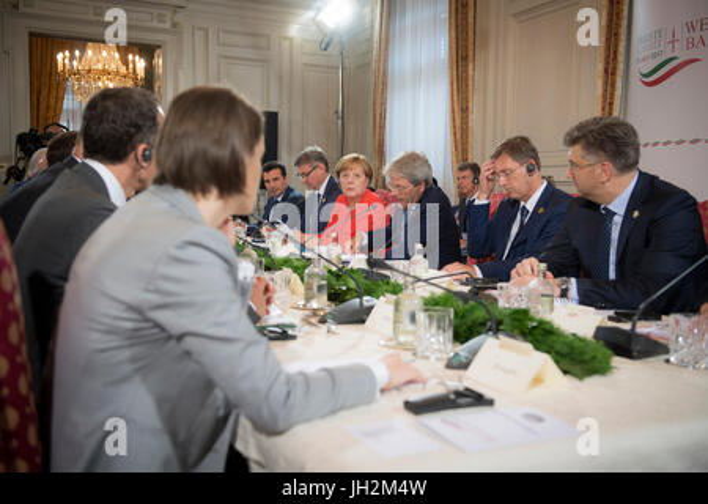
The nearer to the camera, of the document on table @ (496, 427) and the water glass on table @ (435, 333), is the document on table.
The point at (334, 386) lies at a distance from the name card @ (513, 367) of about 0.4 metres.
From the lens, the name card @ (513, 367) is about 1.8 metres away.
